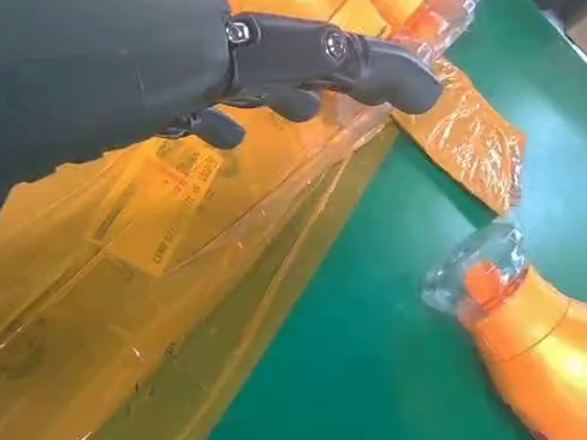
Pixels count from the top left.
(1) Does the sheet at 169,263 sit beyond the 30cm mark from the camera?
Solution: no
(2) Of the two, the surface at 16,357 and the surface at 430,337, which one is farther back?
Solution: surface at 430,337
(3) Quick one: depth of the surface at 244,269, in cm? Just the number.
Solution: 23.8
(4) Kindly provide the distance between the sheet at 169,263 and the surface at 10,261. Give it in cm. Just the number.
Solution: 5.8
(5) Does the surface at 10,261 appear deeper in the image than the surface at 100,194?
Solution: no
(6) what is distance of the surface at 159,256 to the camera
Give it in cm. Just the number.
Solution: 21.7
